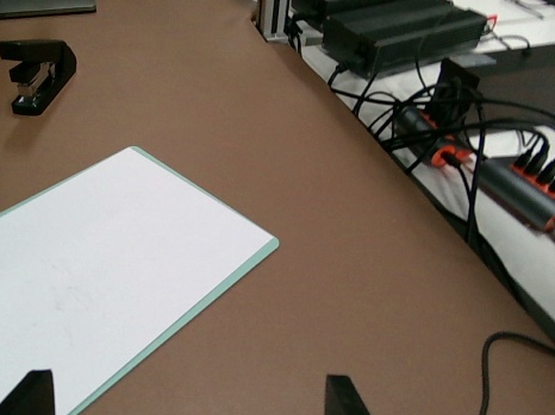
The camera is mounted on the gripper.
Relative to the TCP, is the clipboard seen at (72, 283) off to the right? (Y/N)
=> N
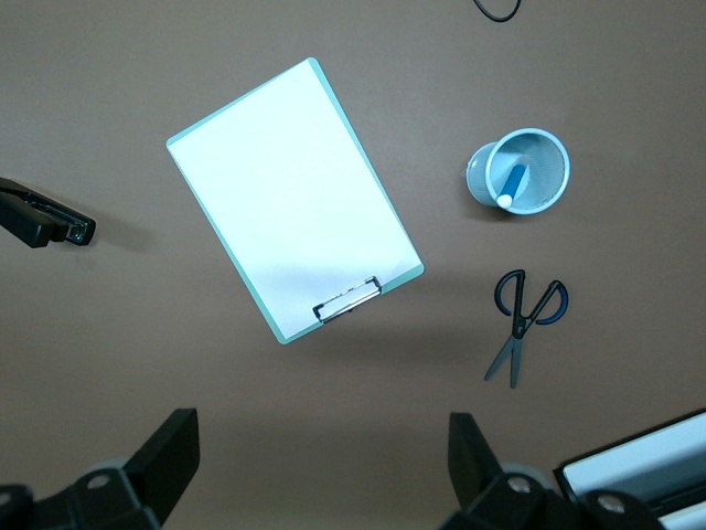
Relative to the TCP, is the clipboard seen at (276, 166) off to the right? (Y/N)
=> N
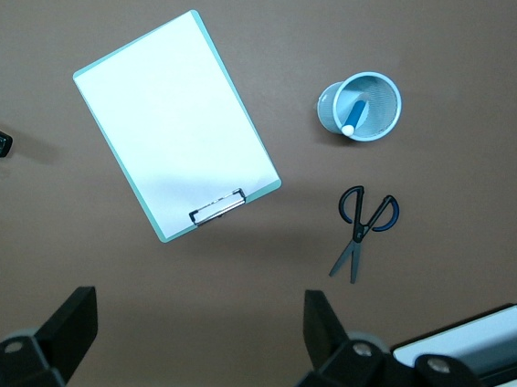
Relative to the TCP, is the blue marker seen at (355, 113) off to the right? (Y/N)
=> Y
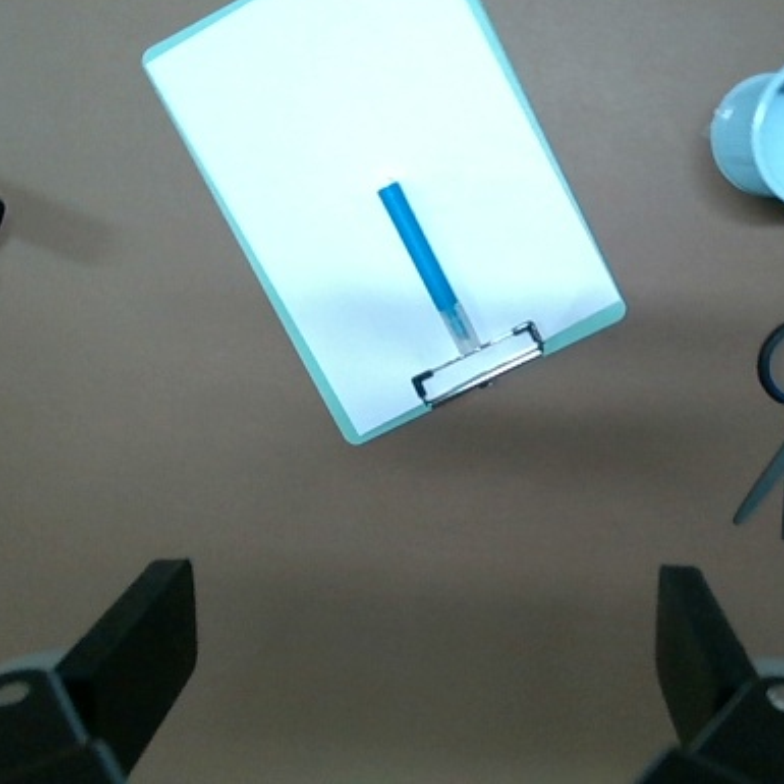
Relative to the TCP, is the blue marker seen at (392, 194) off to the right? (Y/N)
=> N
